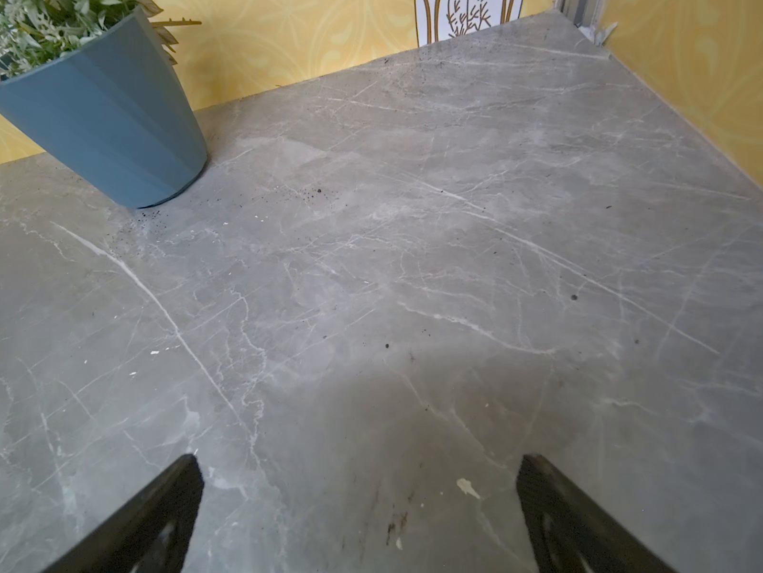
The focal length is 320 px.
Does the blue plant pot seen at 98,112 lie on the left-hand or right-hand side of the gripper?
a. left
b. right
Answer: a
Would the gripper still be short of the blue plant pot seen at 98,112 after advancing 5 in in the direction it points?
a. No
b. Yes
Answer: b
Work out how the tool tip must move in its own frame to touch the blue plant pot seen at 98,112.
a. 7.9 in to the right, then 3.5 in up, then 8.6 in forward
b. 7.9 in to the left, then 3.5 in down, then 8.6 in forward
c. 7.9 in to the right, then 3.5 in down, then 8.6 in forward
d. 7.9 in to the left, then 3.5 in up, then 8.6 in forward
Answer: d
